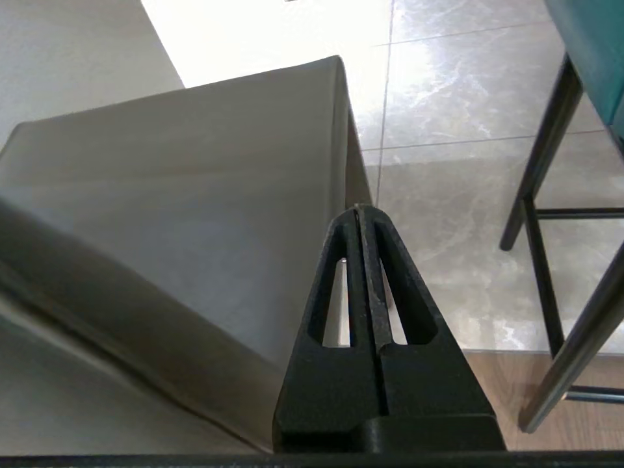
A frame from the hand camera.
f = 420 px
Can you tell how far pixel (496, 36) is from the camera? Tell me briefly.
Somewhere near 143.7 cm.
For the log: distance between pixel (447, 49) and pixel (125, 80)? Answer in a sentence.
They're about 108.0 cm apart.
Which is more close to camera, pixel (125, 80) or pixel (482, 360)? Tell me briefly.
Looks like pixel (482, 360).
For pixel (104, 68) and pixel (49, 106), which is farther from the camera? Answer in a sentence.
Pixel (104, 68), it's more distant.
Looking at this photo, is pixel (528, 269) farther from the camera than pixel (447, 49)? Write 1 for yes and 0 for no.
0
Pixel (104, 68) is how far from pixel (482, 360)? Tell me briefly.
94.7 cm or so.
